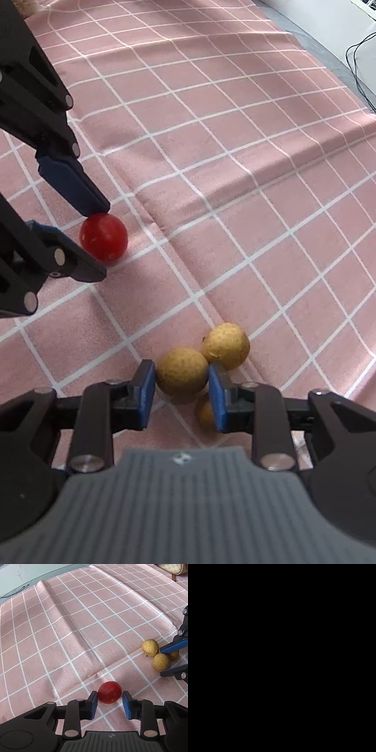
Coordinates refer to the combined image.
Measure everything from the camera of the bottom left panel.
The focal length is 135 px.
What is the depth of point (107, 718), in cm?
15.5
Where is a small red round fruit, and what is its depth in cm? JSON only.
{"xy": [109, 692], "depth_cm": 15.2}
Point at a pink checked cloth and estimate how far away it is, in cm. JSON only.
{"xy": [74, 623], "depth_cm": 22.5}
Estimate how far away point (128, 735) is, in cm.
5.6
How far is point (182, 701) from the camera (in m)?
0.168
